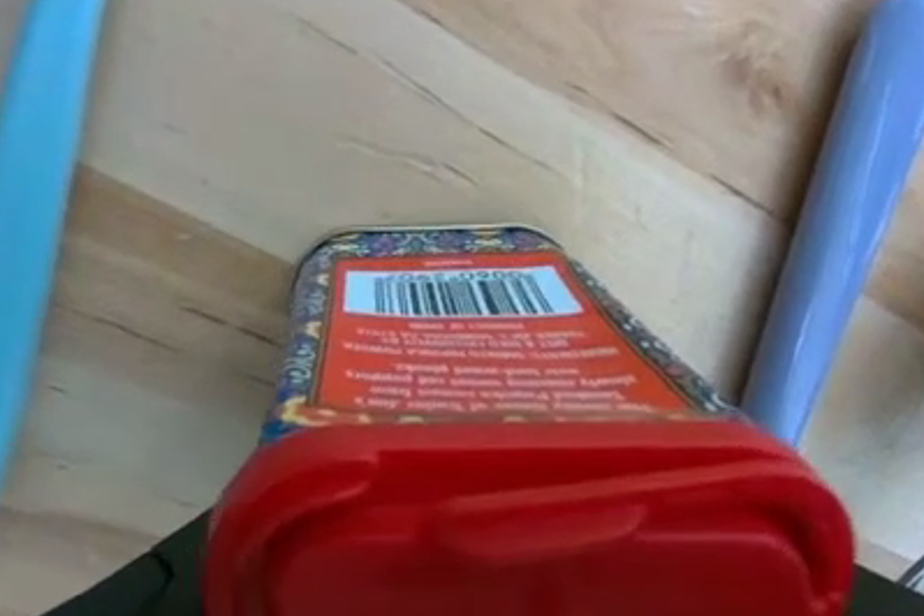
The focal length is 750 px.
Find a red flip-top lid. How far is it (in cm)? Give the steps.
Pixel: (508, 591)
Edge pixels: (207, 591), (846, 591)
Size in the image = 846 − 207 = 639 px
True size ≈ 4.8 cm
Distance from the camera = focal length × true size ÷ size in the image = 750 × 4.8 ÷ 639 = 5.6 cm
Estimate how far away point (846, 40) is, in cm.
12.5
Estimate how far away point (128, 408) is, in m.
0.132
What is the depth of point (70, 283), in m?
0.123
